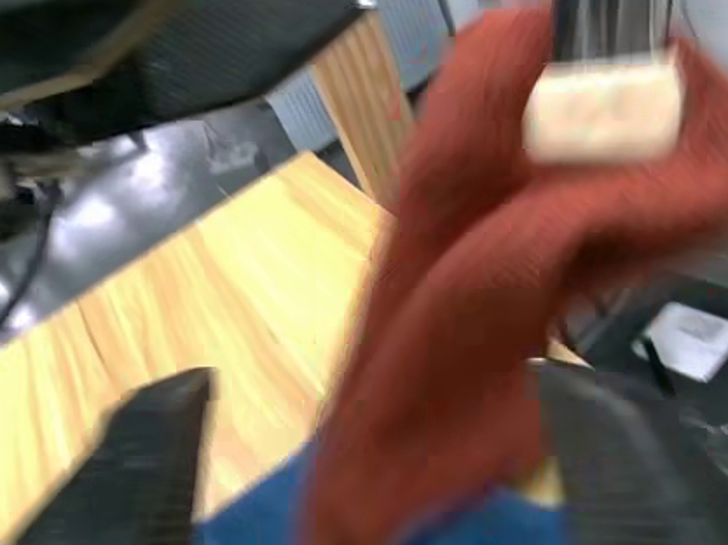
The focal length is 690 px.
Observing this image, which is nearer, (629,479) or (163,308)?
(629,479)

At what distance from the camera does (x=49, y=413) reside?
0.405 m

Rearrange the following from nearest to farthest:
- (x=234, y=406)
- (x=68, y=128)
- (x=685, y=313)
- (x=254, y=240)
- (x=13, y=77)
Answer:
(x=13, y=77), (x=68, y=128), (x=234, y=406), (x=254, y=240), (x=685, y=313)

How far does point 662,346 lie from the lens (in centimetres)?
99.5

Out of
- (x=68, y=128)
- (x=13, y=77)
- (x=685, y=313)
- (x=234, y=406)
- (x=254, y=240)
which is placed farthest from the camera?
(x=685, y=313)

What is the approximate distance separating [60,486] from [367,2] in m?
0.088

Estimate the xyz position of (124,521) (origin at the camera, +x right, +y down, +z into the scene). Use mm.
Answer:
(-24, 25, 65)

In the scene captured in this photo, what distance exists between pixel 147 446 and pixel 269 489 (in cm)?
23.8

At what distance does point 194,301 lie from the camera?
1.423 feet

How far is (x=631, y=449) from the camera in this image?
0.250ft

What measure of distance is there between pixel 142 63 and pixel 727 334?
40.21 inches

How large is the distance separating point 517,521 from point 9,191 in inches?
8.22

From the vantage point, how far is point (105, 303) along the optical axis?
47.0 cm

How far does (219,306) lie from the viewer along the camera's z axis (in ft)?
1.376

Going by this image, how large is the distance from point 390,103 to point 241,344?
17.5 centimetres

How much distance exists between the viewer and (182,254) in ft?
1.570

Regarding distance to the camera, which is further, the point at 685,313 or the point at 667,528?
the point at 685,313

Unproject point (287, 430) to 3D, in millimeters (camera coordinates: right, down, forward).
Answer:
(-38, 77, 329)

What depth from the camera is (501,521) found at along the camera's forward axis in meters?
0.253

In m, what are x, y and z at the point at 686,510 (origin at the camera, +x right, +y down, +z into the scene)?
(0.032, 0.024, 0.069)

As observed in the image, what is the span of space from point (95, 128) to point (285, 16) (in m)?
0.038

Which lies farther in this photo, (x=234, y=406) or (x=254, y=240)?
(x=254, y=240)

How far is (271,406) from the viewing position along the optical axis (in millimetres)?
345
